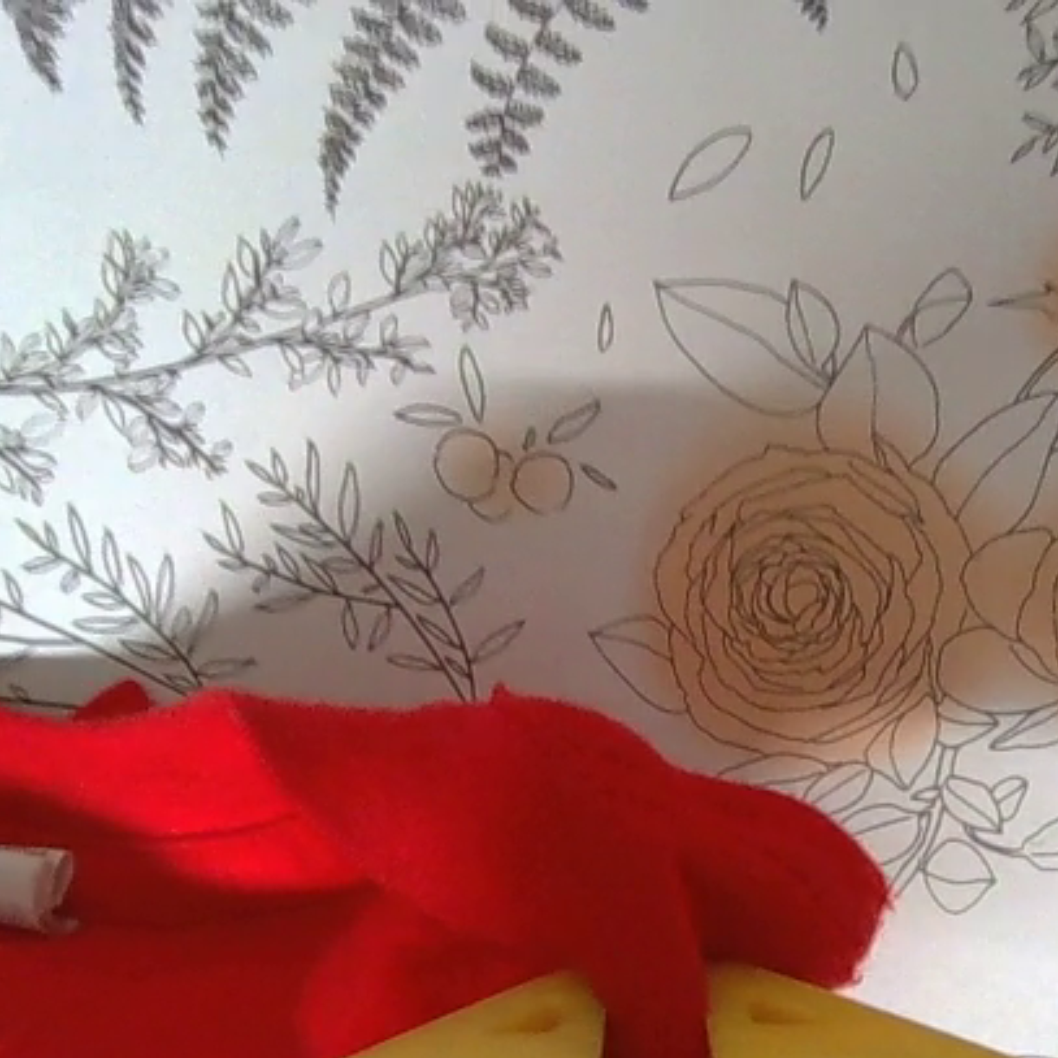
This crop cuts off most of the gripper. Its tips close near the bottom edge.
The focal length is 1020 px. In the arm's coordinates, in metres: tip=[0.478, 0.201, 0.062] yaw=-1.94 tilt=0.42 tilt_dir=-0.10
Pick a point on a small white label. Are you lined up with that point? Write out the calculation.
Small white label: pixel (14, 885)
Going straight down, the gripper lands at: (654, 1009)
Error right in the image ≈ -0.087 m
Error up in the image ≈ 0.002 m
Image right, in the arm's axes = (cos(yaw), sin(yaw)) = (cos(-1.94), sin(-1.94)) = (-0.361, -0.933)
Image up, in the arm's axes = (-sin(yaw), cos(yaw)) = (0.933, -0.361)
Move = error right * image right + error up * image up = -0.087 * (-0.361, -0.933) + 0.002 * (0.933, -0.361) = (0.033, 0.080) m
New position = tip + move = (0.478, 0.201) + (0.033, 0.080) = (0.511, 0.281) m
Length of the move = sqrt(0.033^2 + 0.080^2) = 0.087 m
Lined up (within 0.02 m)? 0.087 >= 0.02, so no
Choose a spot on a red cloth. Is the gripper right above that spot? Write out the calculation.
Red cloth: pixel (308, 882)
Going straight down, the gripper lands at: (654, 1009)
Error right in the image ≈ -0.046 m
Error up in the image ≈ 0.003 m
Image right, in the arm's axes = (cos(yaw), sin(yaw)) = (cos(-1.94), sin(-1.94)) = (-0.361, -0.933)
Image up, in the arm's axes = (-sin(yaw), cos(yaw)) = (0.933, -0.361)
Move = error right * image right + error up * image up = -0.046 * (-0.361, -0.933) + 0.003 * (0.933, -0.361) = (0.019, 0.042) m
New position = tip + move = (0.478, 0.201) + (0.019, 0.042) = (0.497, 0.243) m
Length of the move = sqrt(0.019^2 + 0.042^2) = 0.046 m
Lined up (within 0.02 m)? 0.046 >= 0.02, so no
